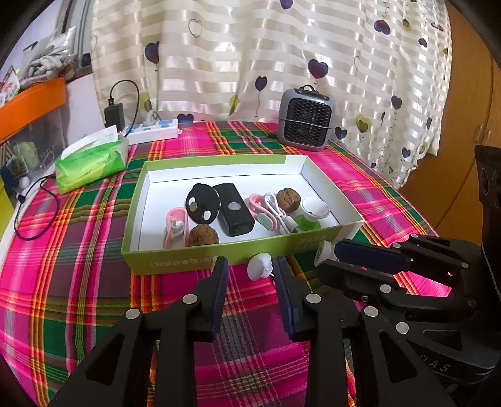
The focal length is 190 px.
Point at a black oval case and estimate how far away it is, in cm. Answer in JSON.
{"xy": [202, 203], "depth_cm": 19.8}
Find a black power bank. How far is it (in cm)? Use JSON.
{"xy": [233, 208], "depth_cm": 19.5}
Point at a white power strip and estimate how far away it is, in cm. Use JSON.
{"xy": [153, 131], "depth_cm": 35.2}
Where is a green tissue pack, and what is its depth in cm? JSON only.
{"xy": [91, 161], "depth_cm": 22.3}
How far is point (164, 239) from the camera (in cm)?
17.7
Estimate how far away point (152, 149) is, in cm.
33.0
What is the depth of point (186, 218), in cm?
18.4
